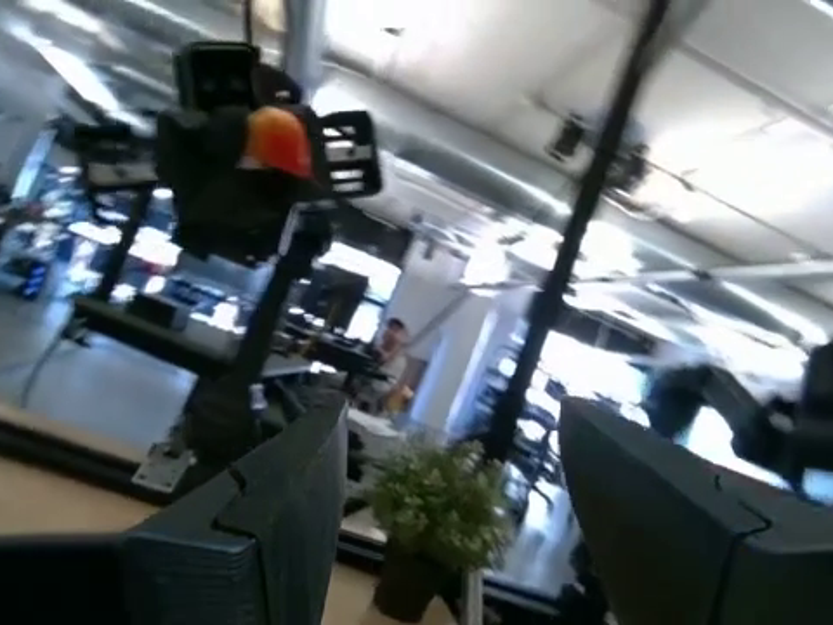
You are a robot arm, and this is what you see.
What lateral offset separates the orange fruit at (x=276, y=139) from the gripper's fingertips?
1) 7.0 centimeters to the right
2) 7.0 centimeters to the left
2) 7.0 centimeters to the left
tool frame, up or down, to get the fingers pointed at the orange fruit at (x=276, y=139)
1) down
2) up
2) up
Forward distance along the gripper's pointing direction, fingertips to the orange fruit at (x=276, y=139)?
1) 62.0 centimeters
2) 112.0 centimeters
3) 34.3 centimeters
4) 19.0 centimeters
4) 19.0 centimeters
